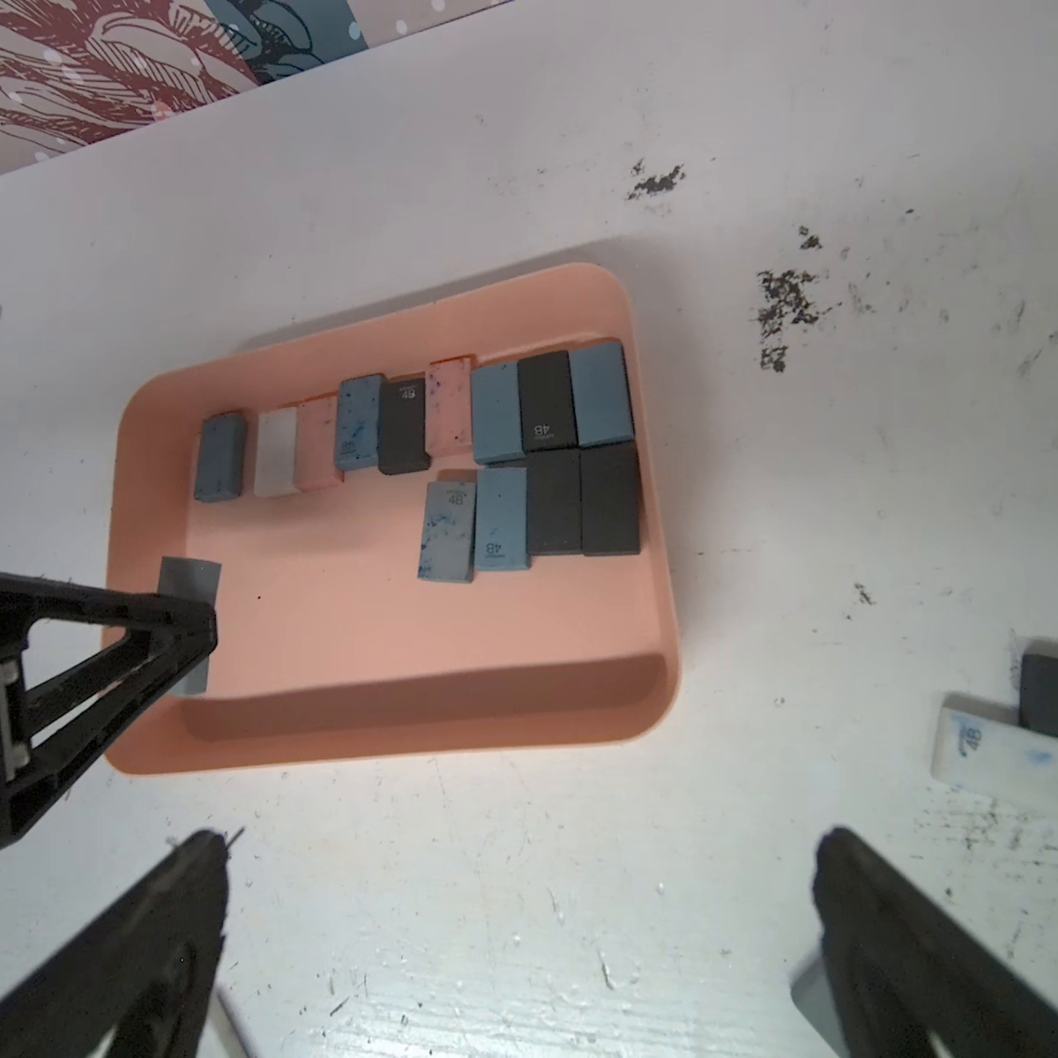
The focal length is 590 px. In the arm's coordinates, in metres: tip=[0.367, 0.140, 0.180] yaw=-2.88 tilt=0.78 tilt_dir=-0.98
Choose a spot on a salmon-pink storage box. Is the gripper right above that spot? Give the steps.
Salmon-pink storage box: at (364, 663)
Spot straight below the gripper: (643, 762)
Offset right in the picture ~ -0.132 m
Offset up in the picture ~ 0.037 m
Picture right, in the arm's axes = (cos(yaw), sin(yaw)) = (cos(-2.88), sin(-2.88)) = (-0.966, -0.259)
Picture up, in the arm's axes = (-sin(yaw), cos(yaw)) = (0.259, -0.966)
Move = offset right * picture right + offset up * picture up = -0.132 * (-0.966, -0.259) + 0.037 * (0.259, -0.966) = (0.137, -0.002) m
Goal = tip + move = (0.367, 0.140) + (0.137, -0.002) = (0.504, 0.138) m
Distance to move = sqrt(0.137**2 + (-0.002)**2) = 0.137 m
Lined up (within 0.02 m)? 0.137 >= 0.02, so no
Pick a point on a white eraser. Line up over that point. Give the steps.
White eraser: at (994, 758)
Spot straight below the gripper: (643, 762)
Offset right in the picture ~ 0.123 m
Offset up in the picture ~ 0.005 m
Picture right, in the arm's axes = (cos(yaw), sin(yaw)) = (cos(-2.88), sin(-2.88)) = (-0.966, -0.259)
Picture up, in the arm's axes = (-sin(yaw), cos(yaw)) = (0.259, -0.966)
Move = offset right * picture right + offset up * picture up = 0.123 * (-0.966, -0.259) + 0.005 * (0.259, -0.966) = (-0.118, -0.037) m
Goal = tip + move = (0.367, 0.140) + (-0.118, -0.037) = (0.249, 0.103) m
Distance to move = sqrt((-0.118)**2 + (-0.037)**2) = 0.124 m
Lined up before moving (within 0.02 m)? 0.124 >= 0.02, so no
